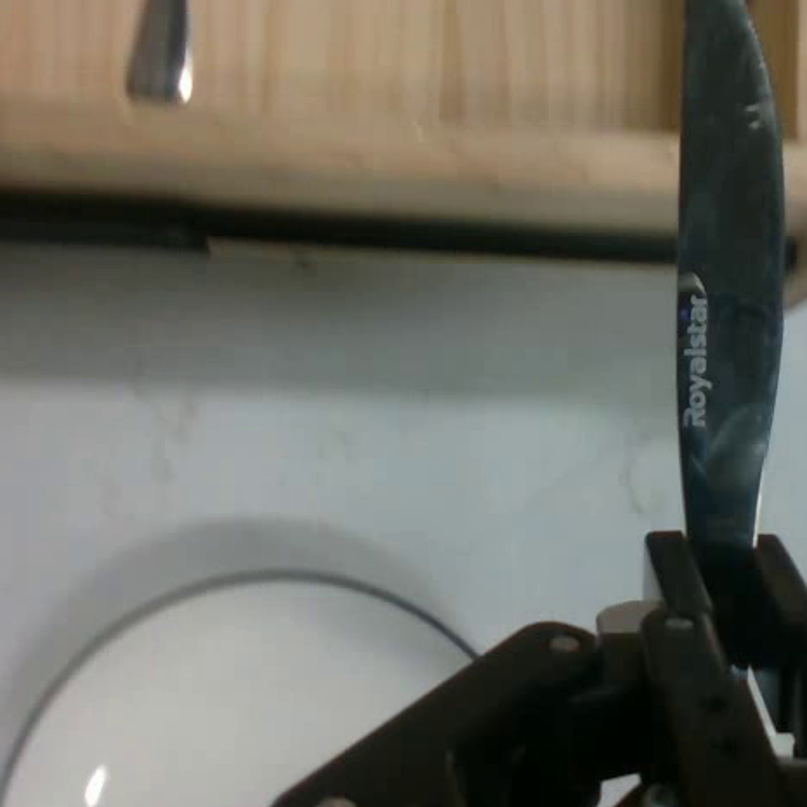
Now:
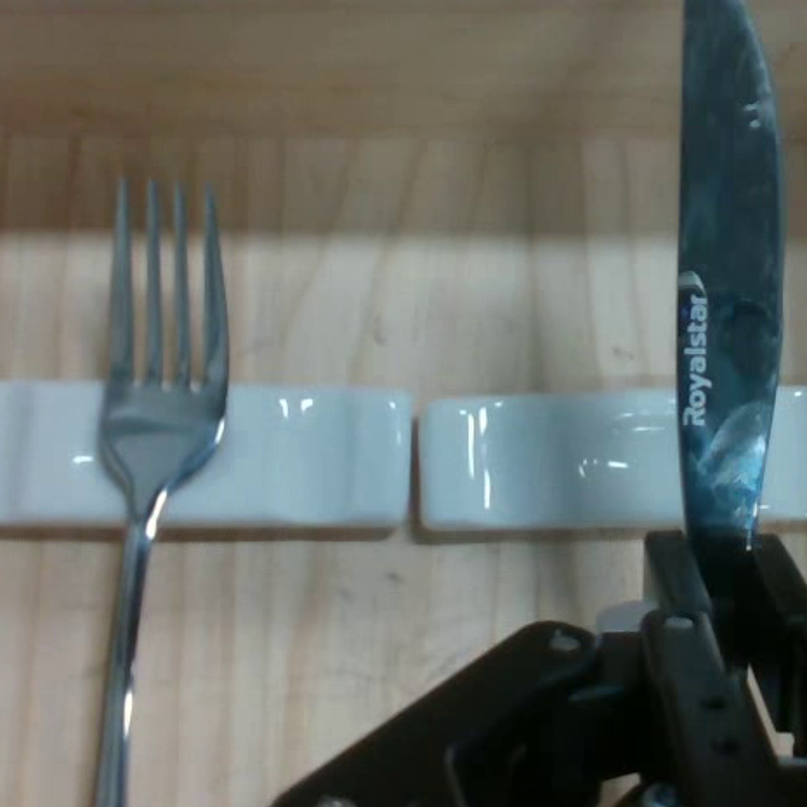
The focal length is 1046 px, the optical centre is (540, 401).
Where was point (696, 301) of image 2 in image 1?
moved
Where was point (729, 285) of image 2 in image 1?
moved
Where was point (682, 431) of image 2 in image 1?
moved
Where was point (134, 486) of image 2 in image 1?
out of view
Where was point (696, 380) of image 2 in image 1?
moved
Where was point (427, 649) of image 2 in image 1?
out of view
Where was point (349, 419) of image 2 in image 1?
out of view
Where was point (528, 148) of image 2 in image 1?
out of view
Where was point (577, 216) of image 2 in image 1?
out of view
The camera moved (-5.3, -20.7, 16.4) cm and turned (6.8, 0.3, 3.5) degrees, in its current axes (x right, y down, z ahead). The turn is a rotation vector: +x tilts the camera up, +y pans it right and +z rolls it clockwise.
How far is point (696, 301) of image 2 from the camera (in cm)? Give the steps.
In image 1: it moved, so can't triangulate
Estimated depth ≈ 17.3 cm
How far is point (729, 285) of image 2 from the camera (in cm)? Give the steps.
In image 1: it moved, so can't triangulate
Estimated depth ≈ 17.1 cm
